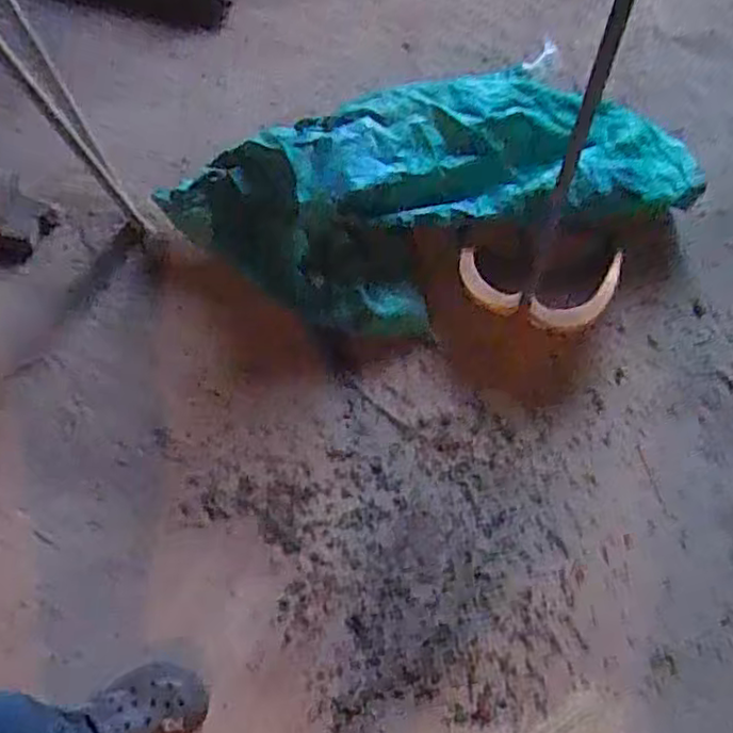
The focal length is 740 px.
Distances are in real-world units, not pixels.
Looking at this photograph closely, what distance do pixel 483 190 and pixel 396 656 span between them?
69.4 cm

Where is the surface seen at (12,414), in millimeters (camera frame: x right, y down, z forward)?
(-579, 79, 1213)

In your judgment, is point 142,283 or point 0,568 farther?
point 142,283

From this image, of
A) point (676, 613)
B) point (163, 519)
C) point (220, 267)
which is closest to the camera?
point (676, 613)

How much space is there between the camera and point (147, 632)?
1.067 m

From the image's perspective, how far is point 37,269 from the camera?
128.4 cm

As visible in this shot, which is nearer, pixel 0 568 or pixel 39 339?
pixel 0 568

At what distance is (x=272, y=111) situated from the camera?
1380 millimetres

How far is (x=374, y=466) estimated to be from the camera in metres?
1.125

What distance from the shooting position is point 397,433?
1139 mm

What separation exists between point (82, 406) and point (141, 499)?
0.192 m

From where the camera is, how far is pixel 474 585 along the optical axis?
1053 millimetres

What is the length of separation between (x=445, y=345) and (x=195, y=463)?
1.422 feet

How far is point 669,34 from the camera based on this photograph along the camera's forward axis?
1.299m

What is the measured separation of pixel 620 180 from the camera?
114.3 cm

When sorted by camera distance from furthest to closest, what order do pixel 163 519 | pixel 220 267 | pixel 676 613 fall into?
pixel 220 267, pixel 163 519, pixel 676 613

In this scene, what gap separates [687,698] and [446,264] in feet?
2.248

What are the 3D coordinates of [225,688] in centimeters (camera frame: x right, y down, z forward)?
(-19.7, 44.9, 103.3)

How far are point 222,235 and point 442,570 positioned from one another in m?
0.636

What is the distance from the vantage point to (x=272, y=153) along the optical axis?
1.116m

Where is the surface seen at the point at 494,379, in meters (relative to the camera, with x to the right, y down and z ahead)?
(0.198, 0.021, 1.140)

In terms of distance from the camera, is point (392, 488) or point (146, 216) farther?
point (146, 216)

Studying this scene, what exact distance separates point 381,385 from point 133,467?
16.07 inches
